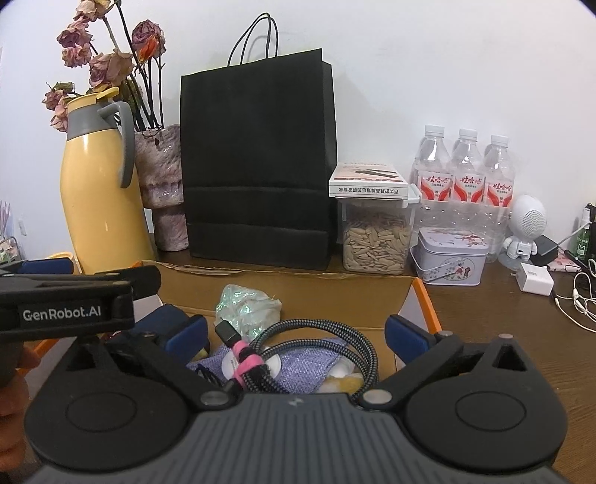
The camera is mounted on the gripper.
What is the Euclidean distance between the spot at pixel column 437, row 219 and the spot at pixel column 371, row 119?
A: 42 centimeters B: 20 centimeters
B
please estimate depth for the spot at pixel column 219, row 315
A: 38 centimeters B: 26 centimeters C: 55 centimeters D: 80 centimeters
B
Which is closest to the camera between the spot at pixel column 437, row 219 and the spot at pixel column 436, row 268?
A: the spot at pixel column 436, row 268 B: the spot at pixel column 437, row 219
A
